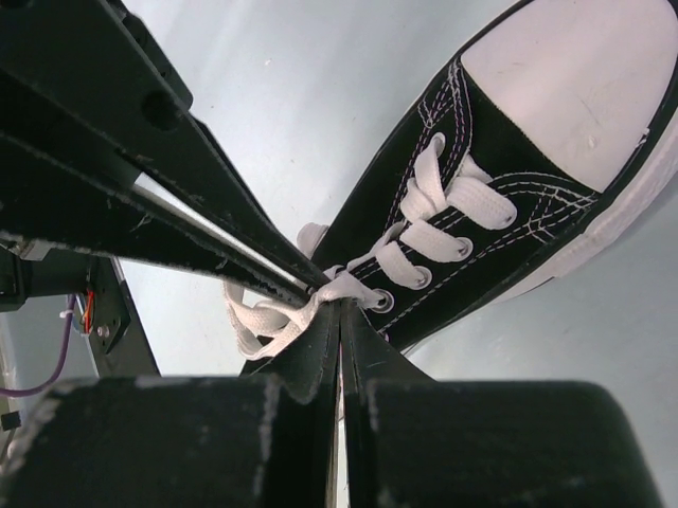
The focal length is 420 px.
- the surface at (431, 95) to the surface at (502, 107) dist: 4 centimeters
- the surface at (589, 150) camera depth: 12 centimeters
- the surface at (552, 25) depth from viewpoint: 12 centimeters
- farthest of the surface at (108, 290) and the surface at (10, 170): the surface at (108, 290)
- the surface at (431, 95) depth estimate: 16 centimeters
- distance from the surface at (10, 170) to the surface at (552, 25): 14 centimeters
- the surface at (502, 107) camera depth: 13 centimeters
